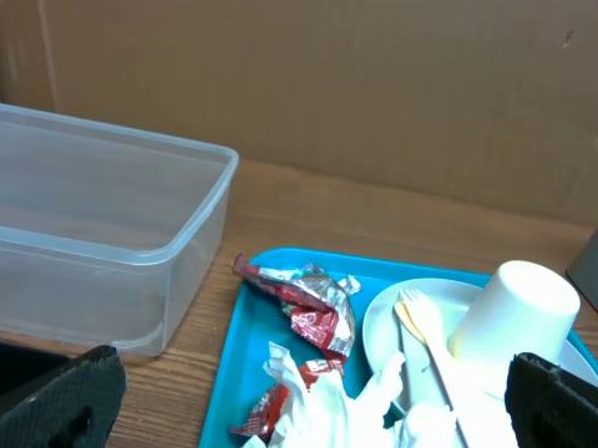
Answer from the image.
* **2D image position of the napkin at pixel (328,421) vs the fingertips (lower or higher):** lower
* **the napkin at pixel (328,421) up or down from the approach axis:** down
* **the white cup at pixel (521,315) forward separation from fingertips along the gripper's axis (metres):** 0.15
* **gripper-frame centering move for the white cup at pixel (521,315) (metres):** right by 0.14, down by 0.10
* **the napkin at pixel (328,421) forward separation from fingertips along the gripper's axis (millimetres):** 70
